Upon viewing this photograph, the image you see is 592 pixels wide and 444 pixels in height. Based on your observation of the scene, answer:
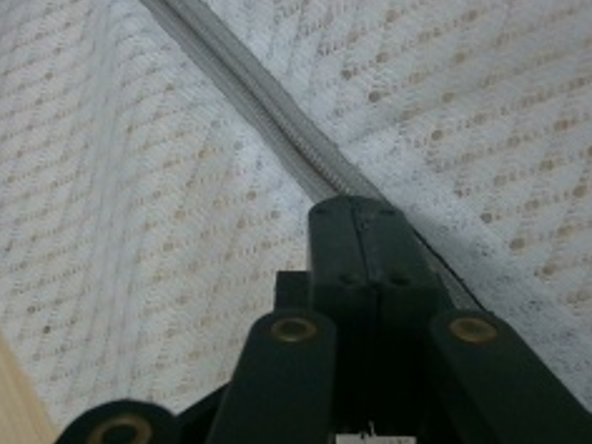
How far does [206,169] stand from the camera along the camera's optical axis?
0.13 m

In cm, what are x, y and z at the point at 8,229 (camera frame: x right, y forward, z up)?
(-8.1, 15.5, -0.2)

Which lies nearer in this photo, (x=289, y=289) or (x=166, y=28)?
(x=289, y=289)

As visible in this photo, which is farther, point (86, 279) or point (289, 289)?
point (86, 279)

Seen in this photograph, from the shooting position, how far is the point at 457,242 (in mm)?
110

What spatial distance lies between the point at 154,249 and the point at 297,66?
0.06 meters

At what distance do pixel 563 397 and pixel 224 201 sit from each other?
89 mm

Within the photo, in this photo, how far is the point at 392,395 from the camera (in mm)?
78

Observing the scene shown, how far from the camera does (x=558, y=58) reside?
0.11 metres

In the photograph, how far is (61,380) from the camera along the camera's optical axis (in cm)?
14.3

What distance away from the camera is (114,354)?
0.14m

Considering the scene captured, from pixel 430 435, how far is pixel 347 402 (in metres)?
0.01

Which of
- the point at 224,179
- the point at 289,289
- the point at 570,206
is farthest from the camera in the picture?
the point at 224,179

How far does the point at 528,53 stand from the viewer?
4.41 inches

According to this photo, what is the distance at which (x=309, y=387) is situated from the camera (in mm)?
59

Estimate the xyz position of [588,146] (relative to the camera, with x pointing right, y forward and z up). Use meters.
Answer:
(0.059, 0.108, 0.015)

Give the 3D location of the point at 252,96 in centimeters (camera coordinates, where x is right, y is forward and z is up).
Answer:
(-1.1, 13.6, 3.1)

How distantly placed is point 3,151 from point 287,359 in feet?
0.44

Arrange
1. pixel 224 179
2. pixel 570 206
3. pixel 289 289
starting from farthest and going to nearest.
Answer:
pixel 224 179 > pixel 570 206 > pixel 289 289

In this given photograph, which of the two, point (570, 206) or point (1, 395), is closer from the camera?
point (570, 206)

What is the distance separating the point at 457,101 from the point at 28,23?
0.13 m

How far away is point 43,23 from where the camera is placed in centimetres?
16.0
